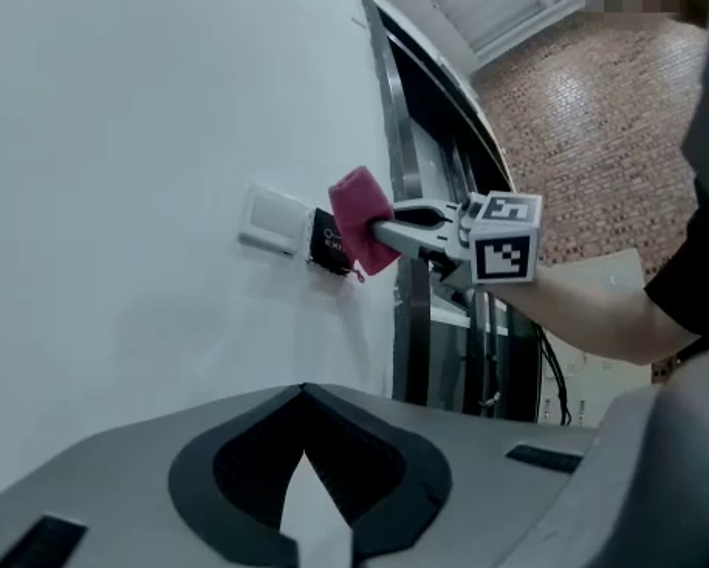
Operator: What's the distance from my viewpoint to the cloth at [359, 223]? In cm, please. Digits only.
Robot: 27.8
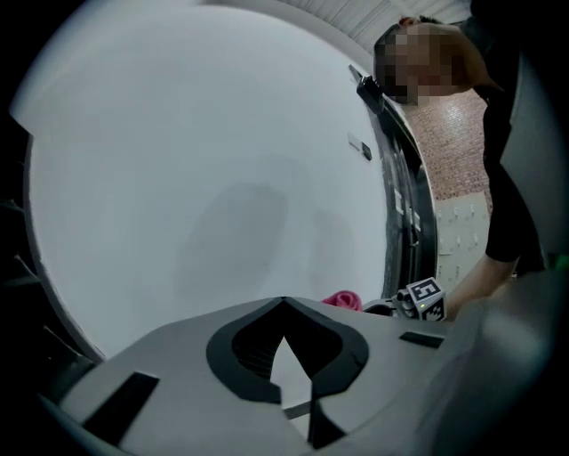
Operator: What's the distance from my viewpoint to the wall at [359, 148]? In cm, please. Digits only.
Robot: 60.7
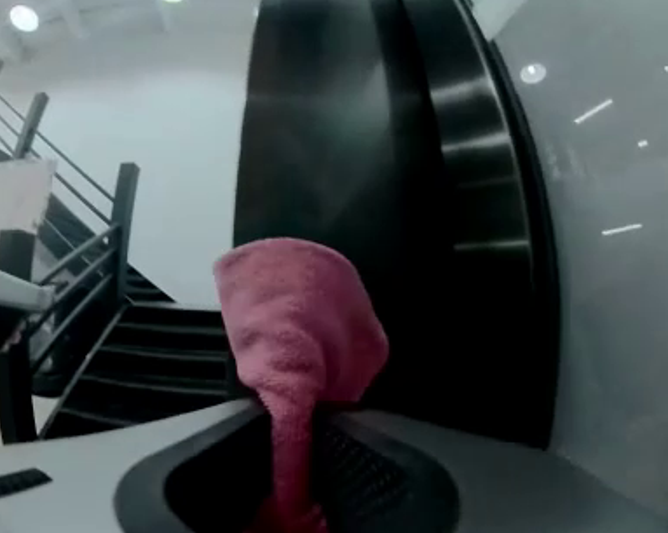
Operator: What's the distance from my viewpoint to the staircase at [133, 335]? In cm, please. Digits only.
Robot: 161.8
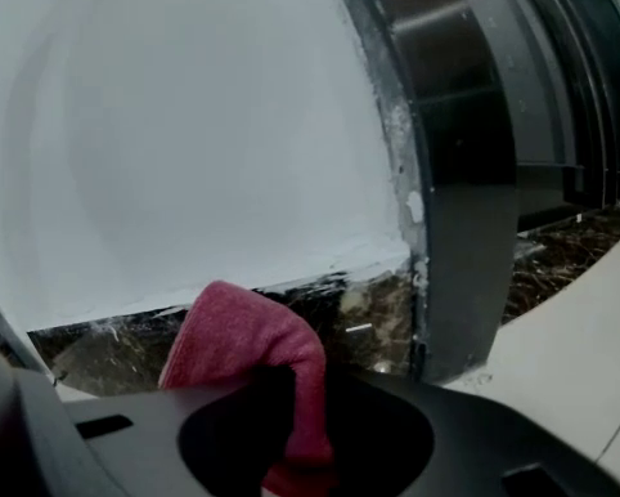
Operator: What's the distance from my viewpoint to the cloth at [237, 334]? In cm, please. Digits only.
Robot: 9.1
